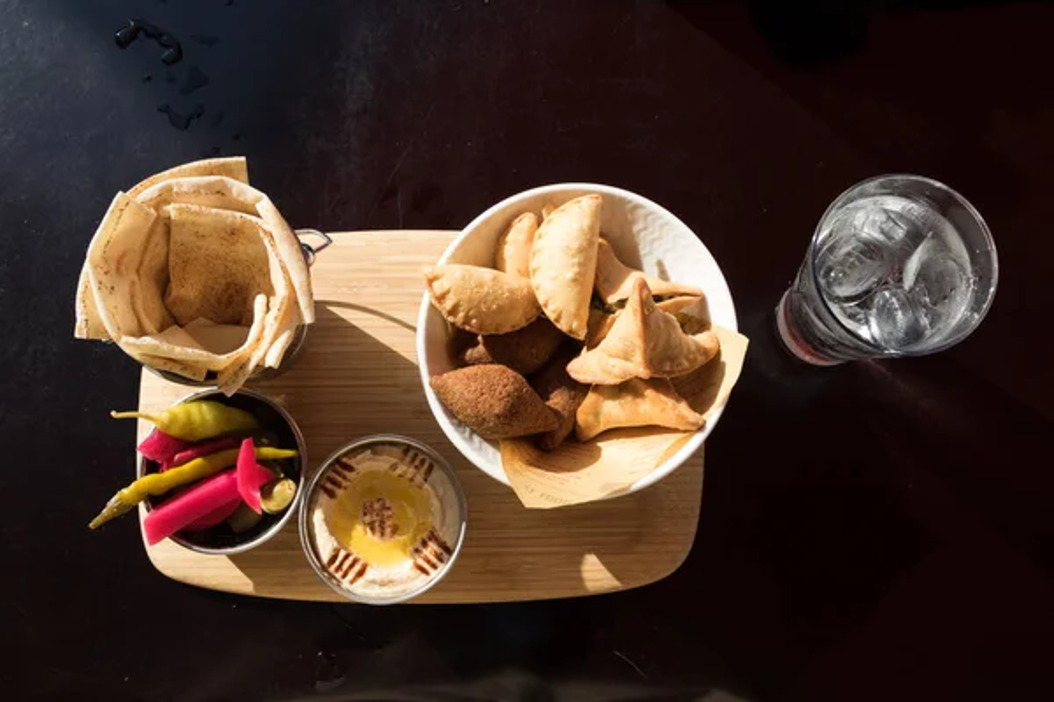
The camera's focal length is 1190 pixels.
What's the camera depth reading for the small bowl of hummus at pixel (383, 520)? Report lengths in centimetres. Return JSON.
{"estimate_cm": 64.2}
Estimate how far from the lens the white ceramic bowl at pixel (628, 239) is. Report lengths in centimetres. Return JSON.
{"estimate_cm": 63.5}
What's the camera's distance to the small metal bowl at pixel (290, 467)? Report lengths in centimetres. Return JSON.
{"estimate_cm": 63.8}
What's the camera's distance to the pita bread at pixel (195, 274)? Report lengths in centimetres. Return JSON.
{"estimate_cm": 62.1}
Assess if the green pickled chili pepper at pixel (176, 479) is at a larger distance from the camera than pixel (434, 67). Return JSON.
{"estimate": false}
Which is nearer to the camera, would you say: pixel (498, 337) or pixel (1033, 229)? Return JSON.
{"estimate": "pixel (498, 337)"}
Has pixel (41, 388) got more than 30 centimetres of space between it and the camera? Return JSON.
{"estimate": true}
